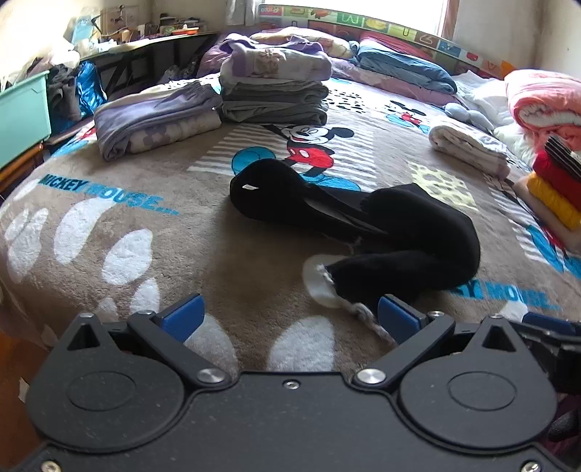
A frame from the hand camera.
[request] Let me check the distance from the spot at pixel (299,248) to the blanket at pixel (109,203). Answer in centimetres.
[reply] It's about 27.5 centimetres.
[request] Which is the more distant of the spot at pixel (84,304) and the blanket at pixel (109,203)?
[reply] The farther one is the blanket at pixel (109,203).
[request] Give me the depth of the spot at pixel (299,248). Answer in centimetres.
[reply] That's 30.0 centimetres.
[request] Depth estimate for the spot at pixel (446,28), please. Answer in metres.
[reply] I'd estimate 1.147 metres.
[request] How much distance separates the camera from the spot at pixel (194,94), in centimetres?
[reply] Roughly 48.1 centimetres from the viewpoint.
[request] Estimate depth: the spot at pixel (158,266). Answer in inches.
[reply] I'd say 10.3 inches.
